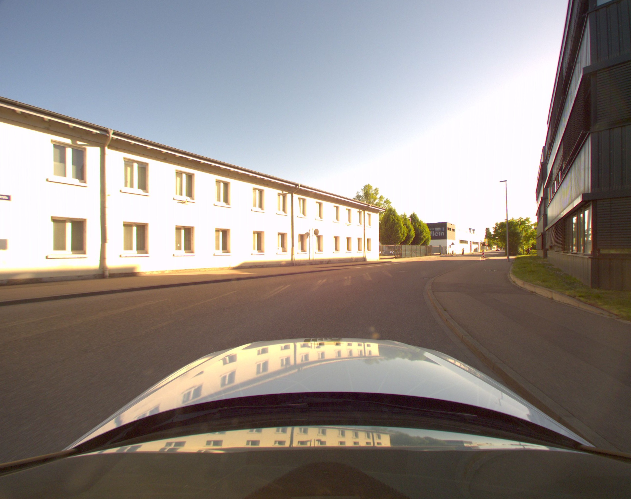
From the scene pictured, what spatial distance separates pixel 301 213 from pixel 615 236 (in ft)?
56.2

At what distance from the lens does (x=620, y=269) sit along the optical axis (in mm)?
6449

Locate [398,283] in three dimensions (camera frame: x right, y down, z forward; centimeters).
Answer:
(357, 161, 1079)

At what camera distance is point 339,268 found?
17.6 m

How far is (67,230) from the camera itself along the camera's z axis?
9954 millimetres

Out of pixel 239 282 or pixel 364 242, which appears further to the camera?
pixel 364 242

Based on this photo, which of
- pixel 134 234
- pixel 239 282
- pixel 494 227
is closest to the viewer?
pixel 239 282

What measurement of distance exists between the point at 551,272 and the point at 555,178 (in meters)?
6.48

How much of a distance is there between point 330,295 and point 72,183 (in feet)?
38.2

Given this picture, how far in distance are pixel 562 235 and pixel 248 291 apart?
627 inches

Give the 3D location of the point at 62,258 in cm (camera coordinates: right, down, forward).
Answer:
(-1049, 41, 961)

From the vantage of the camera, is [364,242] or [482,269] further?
[364,242]

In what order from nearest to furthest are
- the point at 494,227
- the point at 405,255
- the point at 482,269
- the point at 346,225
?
1. the point at 482,269
2. the point at 346,225
3. the point at 405,255
4. the point at 494,227

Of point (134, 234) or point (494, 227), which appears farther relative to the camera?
point (494, 227)

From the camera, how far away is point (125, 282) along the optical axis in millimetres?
9539

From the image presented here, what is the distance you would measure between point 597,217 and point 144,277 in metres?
16.8

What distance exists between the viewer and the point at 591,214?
22.4ft

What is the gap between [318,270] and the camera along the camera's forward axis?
618 inches

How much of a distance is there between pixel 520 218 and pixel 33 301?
72.3m

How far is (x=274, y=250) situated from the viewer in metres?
17.9

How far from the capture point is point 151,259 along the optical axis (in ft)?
39.2

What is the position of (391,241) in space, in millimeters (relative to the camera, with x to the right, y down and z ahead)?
(10950, -931, 35964)

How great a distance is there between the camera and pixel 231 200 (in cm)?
1528
